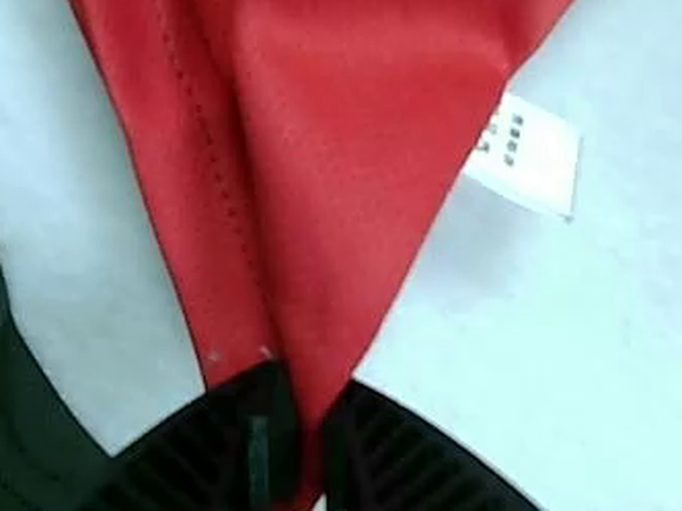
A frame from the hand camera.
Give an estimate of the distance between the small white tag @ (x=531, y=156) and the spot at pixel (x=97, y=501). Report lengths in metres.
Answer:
roughly 0.080 metres
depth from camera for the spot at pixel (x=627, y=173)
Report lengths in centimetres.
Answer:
roughly 14.1 centimetres
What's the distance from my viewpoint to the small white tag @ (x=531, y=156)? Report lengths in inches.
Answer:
roughly 5.5 inches
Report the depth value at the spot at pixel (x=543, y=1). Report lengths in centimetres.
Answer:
roughly 12.8 centimetres
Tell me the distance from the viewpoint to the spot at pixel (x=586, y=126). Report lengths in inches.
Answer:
roughly 5.5 inches
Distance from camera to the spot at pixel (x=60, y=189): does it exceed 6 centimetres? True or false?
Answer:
true
